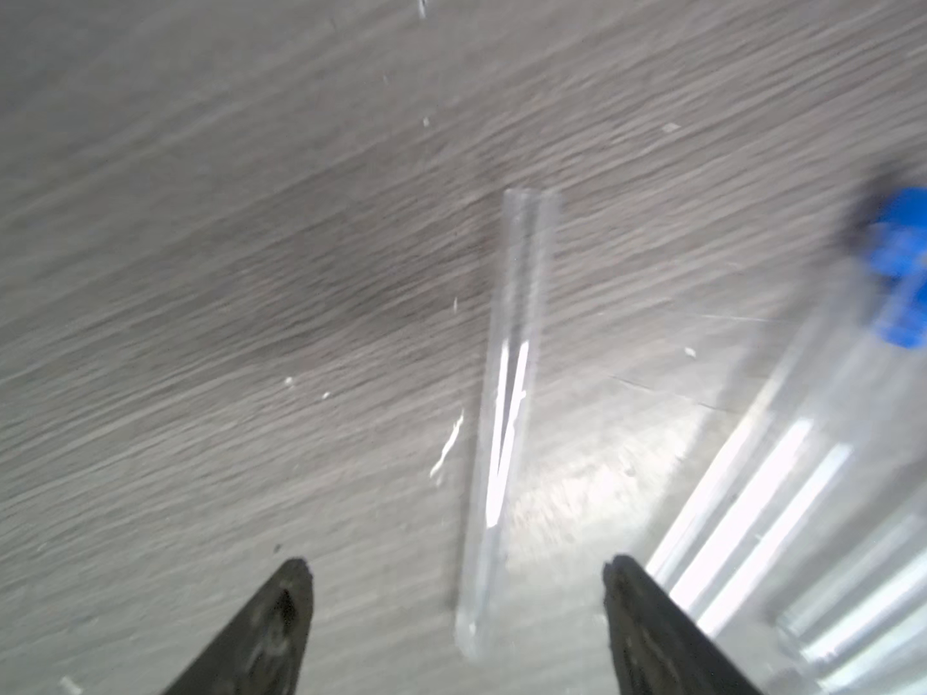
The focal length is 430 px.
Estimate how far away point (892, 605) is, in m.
0.155
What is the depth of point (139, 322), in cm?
14.2
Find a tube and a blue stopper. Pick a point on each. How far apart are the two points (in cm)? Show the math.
Tube: pixel (530, 206), depth ≈ 13.1 cm
Blue stopper: pixel (924, 217), depth ≈ 11.6 cm
Difference across the image ≈ 10.4 cm
Depth difference = 13.1 - 11.6 = 1.5 cm
Straight-line distance = √(difference across the image² + depth difference²) = √(10.4² + 1.5²) = 10.5 cm
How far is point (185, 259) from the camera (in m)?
0.137
